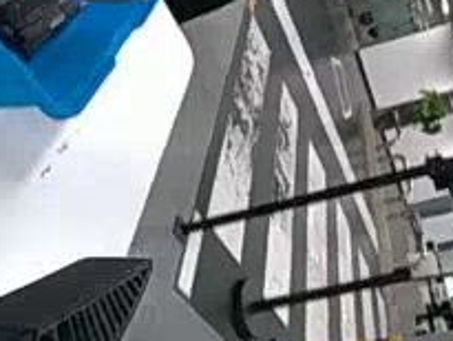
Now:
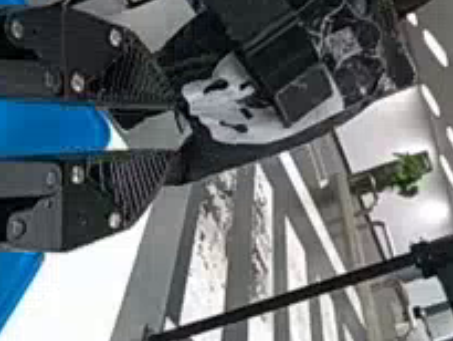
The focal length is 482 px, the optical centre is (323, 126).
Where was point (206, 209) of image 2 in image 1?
[234, 120]
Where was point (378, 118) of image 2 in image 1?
[408, 57]
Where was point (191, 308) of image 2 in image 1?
[217, 208]
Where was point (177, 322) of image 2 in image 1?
[205, 216]
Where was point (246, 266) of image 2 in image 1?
[269, 178]
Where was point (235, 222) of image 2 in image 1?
[261, 137]
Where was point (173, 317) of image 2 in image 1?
[201, 211]
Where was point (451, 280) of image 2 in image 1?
out of view
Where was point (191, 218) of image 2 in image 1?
[220, 127]
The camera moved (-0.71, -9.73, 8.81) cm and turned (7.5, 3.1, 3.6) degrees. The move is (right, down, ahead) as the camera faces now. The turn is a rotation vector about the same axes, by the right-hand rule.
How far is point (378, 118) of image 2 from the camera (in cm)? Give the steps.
Same point in image 1: (408, 57)
Lens distortion: small
With the camera's turn undone = (408, 57) rotated by (-7.5, -3.1, -3.6) degrees = (378, 117)
Disparity in y = 117 − 118 = -1 px, too small to triangulate
Estimated depth ≈ 795.7 cm
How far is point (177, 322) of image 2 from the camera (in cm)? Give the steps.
Same point in image 1: (205, 216)
Lens distortion: small
With the camera's turn undone = (205, 216) rotated by (-7.5, -3.1, -3.6) degrees = (180, 294)
Disparity in y = 294 − 322 = -28 px
Pixels from centre = 294 − 126 = 168 px
Depth = (focal length × move down − pixels from centre × move ahead) / disparity = (482 × (-9.73) − 168 × 8.81) / (-28) = (-4689.86 − 1480.08) / (-28) = -6169.94 / (-28) = 220.4 cm
